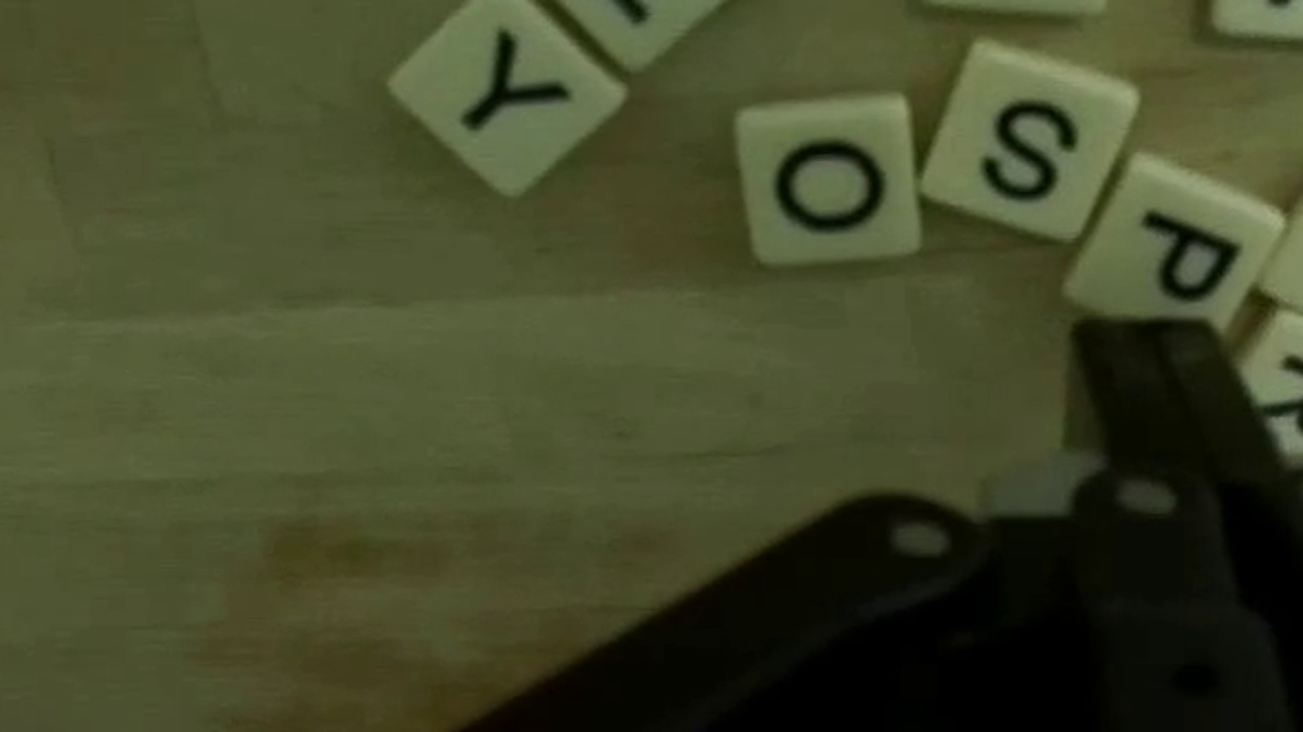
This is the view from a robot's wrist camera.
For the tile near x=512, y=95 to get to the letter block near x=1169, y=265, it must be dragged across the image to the right.
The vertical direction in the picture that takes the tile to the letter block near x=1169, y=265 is down.
